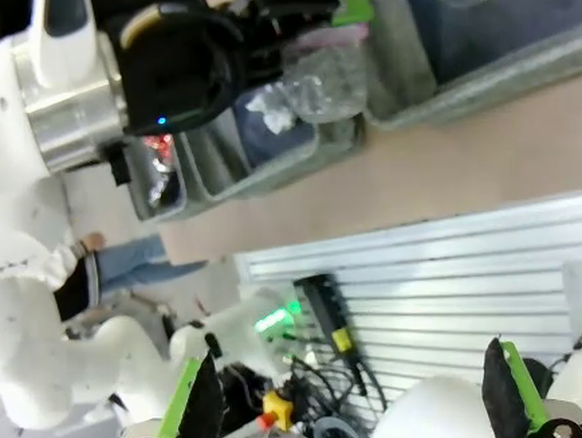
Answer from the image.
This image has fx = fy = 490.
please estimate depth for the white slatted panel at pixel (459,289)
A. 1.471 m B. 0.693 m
B.
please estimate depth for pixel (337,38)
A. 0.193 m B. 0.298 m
B.
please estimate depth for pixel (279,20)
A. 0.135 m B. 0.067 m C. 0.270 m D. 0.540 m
C.
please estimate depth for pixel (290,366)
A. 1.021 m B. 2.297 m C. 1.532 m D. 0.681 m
A.
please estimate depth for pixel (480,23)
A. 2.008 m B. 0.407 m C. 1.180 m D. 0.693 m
B.
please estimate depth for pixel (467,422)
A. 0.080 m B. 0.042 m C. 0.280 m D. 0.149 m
C.
